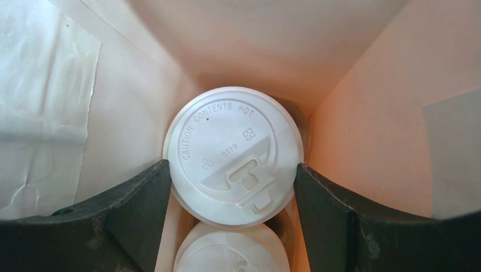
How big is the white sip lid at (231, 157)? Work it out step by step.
Physical size ~ 8.0 cm
Opposite edges: (213, 224), (251, 89)
Apparent size = sqrt((251 - 213)**2 + (224 - 89)**2) = 140 px
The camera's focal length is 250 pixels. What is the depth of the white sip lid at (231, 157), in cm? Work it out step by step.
Distance from the camera = focal length * physical size / apparent size = 250 * 8.0 / 140 = 14.3 cm
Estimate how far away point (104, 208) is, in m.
0.078
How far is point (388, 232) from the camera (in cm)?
5.8
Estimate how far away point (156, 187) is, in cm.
12.0
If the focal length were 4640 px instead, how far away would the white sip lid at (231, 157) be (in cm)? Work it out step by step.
Distance from the camera = focal length * physical size / apparent size = 4640 * 8.0 / 140 = 265.1 cm
